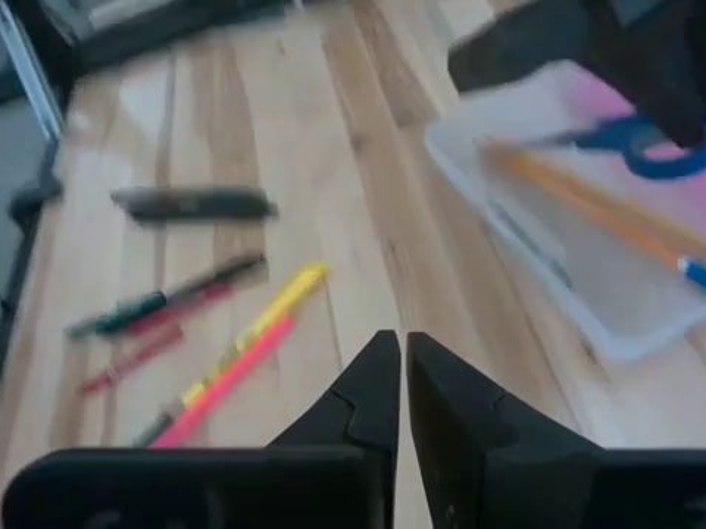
What's the distance to the spot at pixel (44, 313) from the camera position?
1. 2923 mm 2. 786 mm 3. 1515 mm 4. 407 mm
=> 4
Which one is farther, camera-wise: the spot at pixel (465, 65) or the spot at pixel (443, 287)?
1. the spot at pixel (465, 65) 2. the spot at pixel (443, 287)
=> 2
Work out how far the spot at pixel (486, 422) is from the camera's viewpoint.
1. 65 mm 2. 470 mm 3. 243 mm 4. 125 mm
=> 1
between the spot at pixel (389, 247) and the spot at pixel (221, 488) which is further from camera
1. the spot at pixel (389, 247) 2. the spot at pixel (221, 488)
=> 1
I'd like the distance from the camera to the spot at pixel (596, 300).
1. 290 mm 2. 1337 mm 3. 623 mm
=> 1
